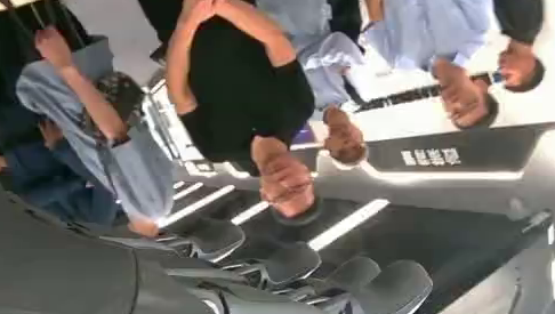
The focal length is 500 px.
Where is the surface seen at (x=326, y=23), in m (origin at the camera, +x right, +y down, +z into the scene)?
(0.205, -0.563, 2.056)

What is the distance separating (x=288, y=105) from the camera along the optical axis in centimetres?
175.4

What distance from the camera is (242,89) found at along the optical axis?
1.711 meters

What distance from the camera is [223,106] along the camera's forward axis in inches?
68.38

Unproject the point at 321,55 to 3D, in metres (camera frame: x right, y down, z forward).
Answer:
(0.185, -0.425, 2.047)

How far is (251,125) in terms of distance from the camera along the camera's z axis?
1.749 metres

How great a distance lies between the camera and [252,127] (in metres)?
1.751

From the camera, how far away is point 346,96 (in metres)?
2.162

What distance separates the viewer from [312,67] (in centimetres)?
209.5

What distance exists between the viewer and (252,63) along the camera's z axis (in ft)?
5.560

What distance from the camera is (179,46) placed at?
64.15 inches
